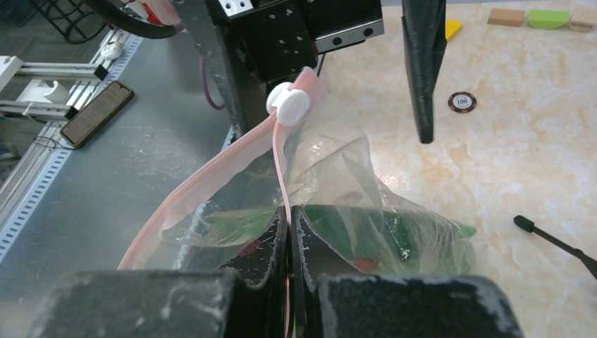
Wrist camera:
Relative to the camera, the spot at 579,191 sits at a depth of 38 cm.
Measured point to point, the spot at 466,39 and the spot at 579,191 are 30 cm apart.
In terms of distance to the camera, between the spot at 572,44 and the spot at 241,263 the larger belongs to the spot at 572,44.
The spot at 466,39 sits 52 cm from the camera.
